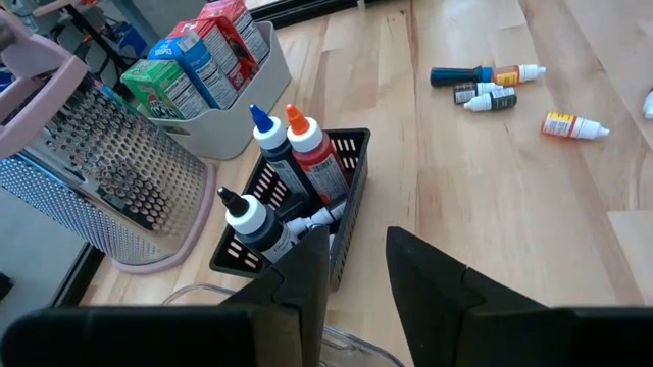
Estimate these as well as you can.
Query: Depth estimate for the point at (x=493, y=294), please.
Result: The range from the camera to the point at (x=493, y=294) is 62mm.
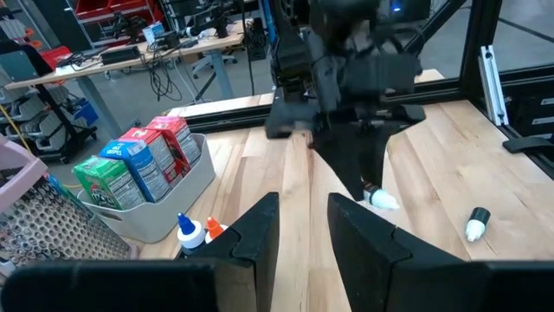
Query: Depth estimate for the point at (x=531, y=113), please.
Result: The range from the camera to the point at (x=531, y=113) is 581mm.
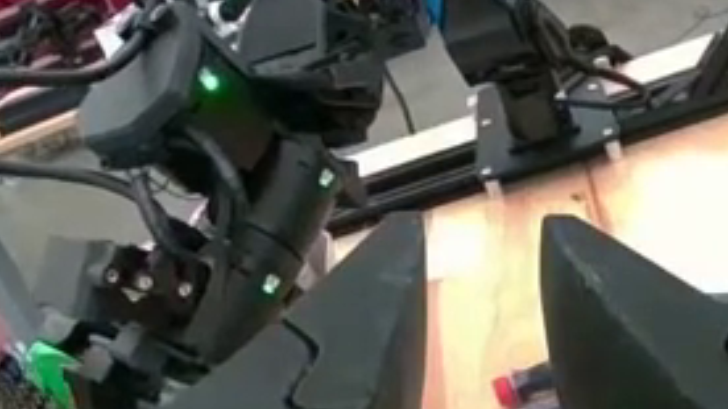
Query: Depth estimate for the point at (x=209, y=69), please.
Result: The range from the camera to the point at (x=209, y=69) is 381mm.
